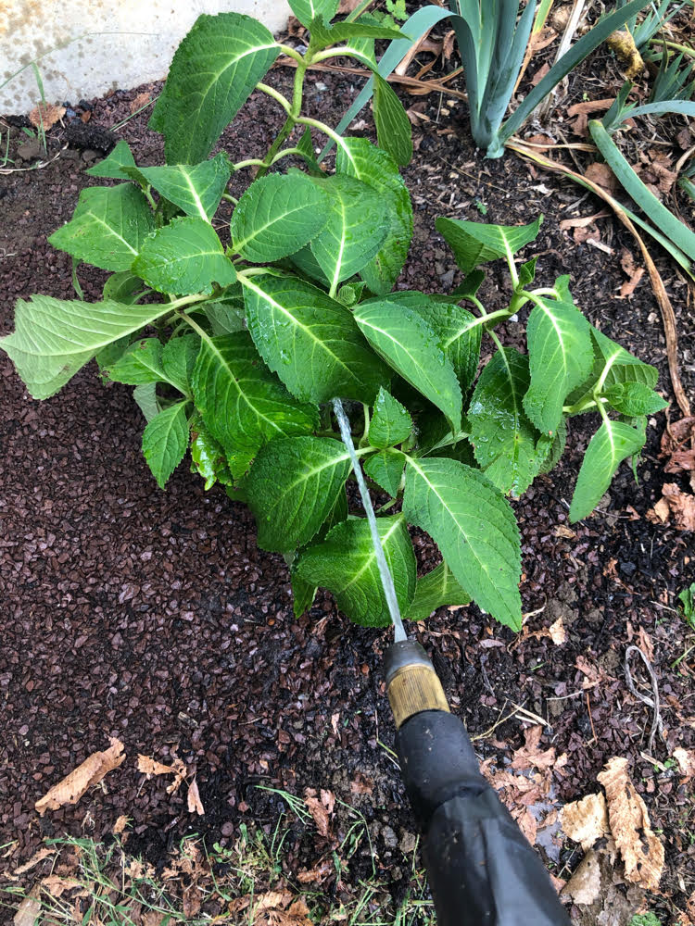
Depth-wise, the green leaf at (468, 531) or the hose connector: which comes first?
1. the hose connector
2. the green leaf
Answer: 1. the hose connector
Across, is the hose connector bigger than 1 cm?
1. No
2. Yes
Answer: 2. Yes
The green leaf at (468, 531) length?
1. 36.7 cm
2. 18.1 cm
3. 12.7 cm
4. 25.8 cm
Answer: 3. 12.7 cm
